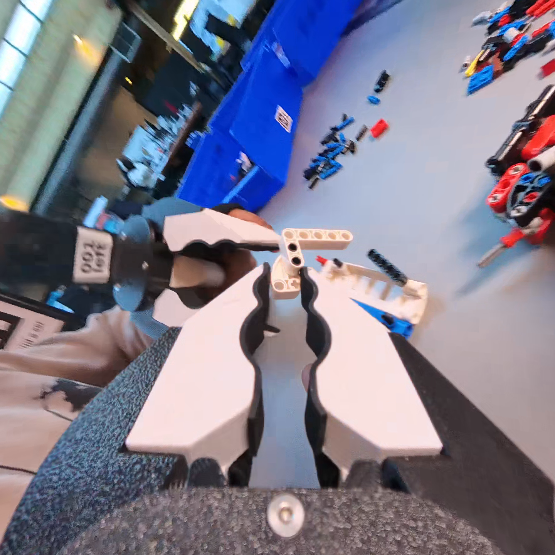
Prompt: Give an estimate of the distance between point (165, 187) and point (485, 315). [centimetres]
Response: I get 402.9 cm.

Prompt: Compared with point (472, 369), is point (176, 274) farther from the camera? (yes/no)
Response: yes

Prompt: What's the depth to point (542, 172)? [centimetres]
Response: Looks like 13.9 cm.

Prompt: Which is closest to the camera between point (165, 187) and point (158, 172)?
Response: Point (158, 172), by the look of it.

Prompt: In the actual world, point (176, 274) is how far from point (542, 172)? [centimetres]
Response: Best guess: 22.8 cm.

